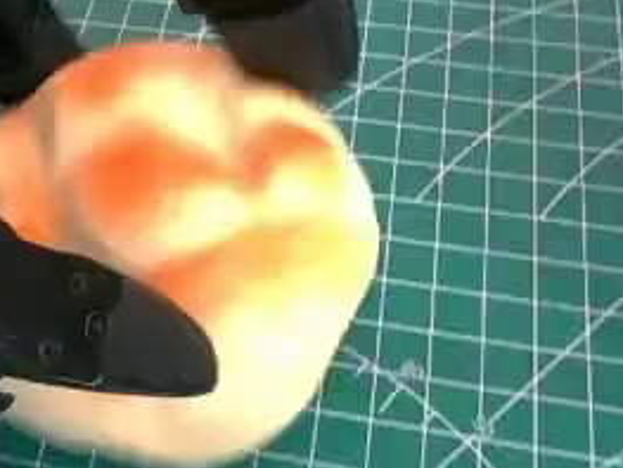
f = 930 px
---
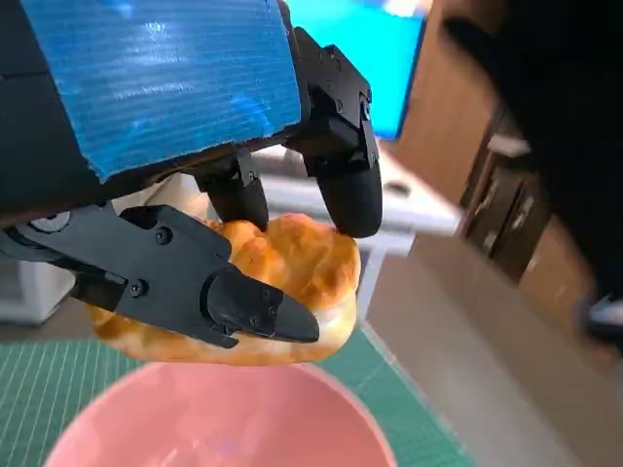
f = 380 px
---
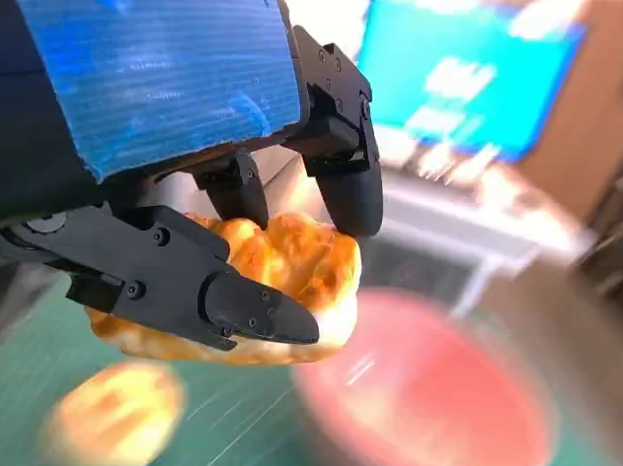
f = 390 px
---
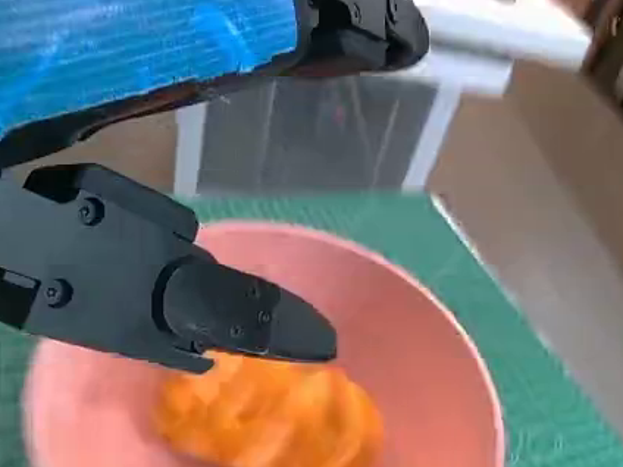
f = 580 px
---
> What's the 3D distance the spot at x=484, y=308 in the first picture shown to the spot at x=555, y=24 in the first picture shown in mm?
81
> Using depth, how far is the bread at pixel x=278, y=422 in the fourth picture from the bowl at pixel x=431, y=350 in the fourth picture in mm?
84
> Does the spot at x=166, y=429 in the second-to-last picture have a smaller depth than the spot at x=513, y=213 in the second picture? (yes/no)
Yes.
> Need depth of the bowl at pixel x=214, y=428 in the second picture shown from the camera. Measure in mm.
293
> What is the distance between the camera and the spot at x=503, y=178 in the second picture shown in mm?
2545
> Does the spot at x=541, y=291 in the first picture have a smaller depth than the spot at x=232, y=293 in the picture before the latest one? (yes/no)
No.
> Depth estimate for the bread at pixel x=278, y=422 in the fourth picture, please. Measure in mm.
257
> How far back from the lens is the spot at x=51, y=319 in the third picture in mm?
366
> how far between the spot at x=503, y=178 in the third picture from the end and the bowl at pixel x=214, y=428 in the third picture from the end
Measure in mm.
2690
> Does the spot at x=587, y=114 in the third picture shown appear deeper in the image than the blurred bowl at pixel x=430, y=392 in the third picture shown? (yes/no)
Yes.
